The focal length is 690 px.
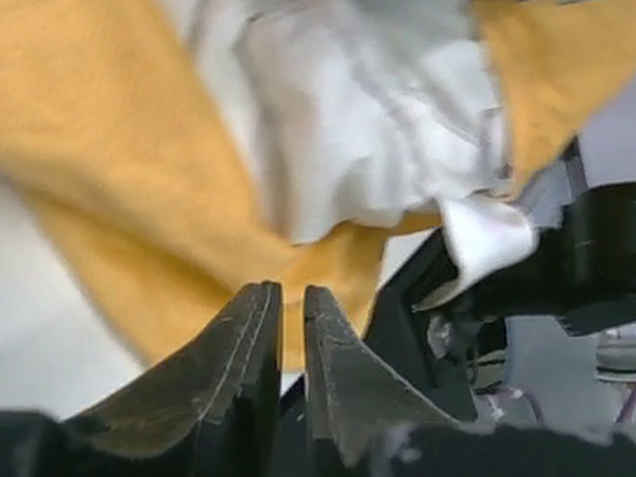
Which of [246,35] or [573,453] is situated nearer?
[573,453]

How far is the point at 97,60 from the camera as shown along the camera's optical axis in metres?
0.187

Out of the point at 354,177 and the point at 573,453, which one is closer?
the point at 573,453

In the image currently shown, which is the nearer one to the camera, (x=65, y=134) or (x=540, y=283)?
(x=65, y=134)

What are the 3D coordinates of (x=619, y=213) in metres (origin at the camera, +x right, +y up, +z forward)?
(0.186, 0.016, 0.418)

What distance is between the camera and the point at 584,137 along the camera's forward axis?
0.726 meters

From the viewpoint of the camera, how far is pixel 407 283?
1.395 ft

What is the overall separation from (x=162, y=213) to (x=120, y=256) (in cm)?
3.9

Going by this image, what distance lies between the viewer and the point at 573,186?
750 mm

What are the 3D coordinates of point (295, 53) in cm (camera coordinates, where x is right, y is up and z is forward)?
(-0.7, 6.0, 21.7)

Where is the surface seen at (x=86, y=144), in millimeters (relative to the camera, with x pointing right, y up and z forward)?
(-65, 26, 190)

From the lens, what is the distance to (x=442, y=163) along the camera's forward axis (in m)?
0.243

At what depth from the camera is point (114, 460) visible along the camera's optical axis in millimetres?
45

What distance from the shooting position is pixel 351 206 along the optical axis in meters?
0.241

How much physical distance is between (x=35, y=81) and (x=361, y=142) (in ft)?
0.339

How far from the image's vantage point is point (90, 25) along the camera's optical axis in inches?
7.18

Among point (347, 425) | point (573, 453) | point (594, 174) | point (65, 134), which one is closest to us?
point (573, 453)

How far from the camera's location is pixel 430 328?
0.437m

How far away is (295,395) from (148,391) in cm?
25.1

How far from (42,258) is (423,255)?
269 mm

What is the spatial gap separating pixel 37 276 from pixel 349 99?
120 mm

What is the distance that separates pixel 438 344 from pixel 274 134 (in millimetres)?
256

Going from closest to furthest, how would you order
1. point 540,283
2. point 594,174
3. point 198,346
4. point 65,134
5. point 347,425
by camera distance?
1. point 347,425
2. point 198,346
3. point 65,134
4. point 540,283
5. point 594,174
